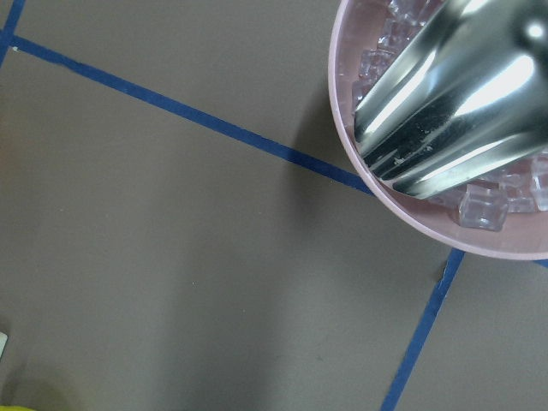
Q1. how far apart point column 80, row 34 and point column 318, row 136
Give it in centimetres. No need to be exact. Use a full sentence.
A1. The estimated distance from point column 318, row 136 to point column 80, row 34 is 21 centimetres.

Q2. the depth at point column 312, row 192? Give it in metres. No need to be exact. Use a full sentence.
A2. Point column 312, row 192 is at a depth of 0.31 metres.

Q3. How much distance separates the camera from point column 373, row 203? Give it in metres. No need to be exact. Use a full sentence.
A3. The range from the camera to point column 373, row 203 is 0.31 metres.

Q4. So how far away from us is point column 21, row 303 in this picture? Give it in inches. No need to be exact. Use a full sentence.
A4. From where the picture was taken, point column 21, row 303 is about 13 inches away.

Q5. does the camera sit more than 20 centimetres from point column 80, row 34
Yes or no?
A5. yes

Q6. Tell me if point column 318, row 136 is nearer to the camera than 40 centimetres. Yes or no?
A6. yes

